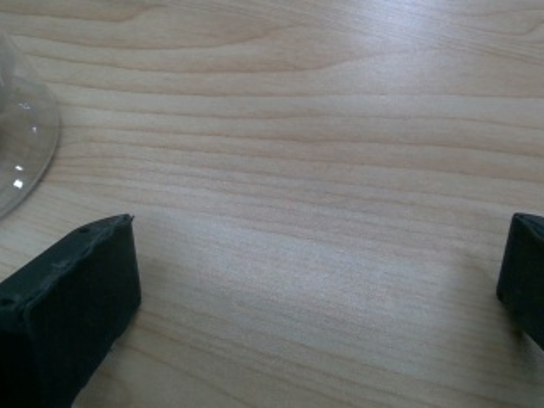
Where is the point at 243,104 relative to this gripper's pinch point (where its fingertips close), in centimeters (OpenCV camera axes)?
(-2.3, -4.0, 1.3)

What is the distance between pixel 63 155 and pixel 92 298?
0.226 feet

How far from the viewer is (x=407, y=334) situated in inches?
3.53

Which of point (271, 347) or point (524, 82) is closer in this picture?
point (271, 347)

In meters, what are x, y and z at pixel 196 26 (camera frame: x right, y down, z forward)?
(-0.029, -0.069, 0.144)

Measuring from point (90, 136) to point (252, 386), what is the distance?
3.58 inches

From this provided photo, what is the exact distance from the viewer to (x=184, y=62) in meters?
0.135

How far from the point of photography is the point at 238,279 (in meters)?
0.098

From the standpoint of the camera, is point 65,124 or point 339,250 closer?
point 339,250

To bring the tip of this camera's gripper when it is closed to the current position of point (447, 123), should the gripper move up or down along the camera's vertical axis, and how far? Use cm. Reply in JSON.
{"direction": "up", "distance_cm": 3.3}

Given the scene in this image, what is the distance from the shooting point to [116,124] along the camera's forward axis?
0.123m

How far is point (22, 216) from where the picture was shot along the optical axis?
10.9 cm

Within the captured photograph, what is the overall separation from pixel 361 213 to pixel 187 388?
0.207 ft

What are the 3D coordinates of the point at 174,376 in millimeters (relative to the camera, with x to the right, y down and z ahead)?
(-23, 41, 88)

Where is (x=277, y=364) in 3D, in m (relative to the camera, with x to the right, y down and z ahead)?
(0.002, 0.038, 0.088)

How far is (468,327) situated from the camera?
0.294 feet

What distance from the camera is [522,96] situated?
4.84 inches

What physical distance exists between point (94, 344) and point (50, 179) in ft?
0.219

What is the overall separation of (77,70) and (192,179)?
0.216 ft

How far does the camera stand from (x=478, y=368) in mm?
85

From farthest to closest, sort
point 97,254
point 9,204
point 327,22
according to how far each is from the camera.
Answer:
point 327,22 → point 9,204 → point 97,254

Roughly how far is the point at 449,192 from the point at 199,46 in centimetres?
10.2

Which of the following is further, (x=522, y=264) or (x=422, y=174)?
(x=422, y=174)

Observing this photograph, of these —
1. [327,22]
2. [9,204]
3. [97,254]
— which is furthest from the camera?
[327,22]

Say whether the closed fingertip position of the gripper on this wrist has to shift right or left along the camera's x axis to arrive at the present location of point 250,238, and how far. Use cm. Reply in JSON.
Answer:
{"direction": "left", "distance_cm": 1.9}

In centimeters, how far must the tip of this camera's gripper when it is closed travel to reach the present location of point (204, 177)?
3.6

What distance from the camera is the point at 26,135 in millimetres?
120
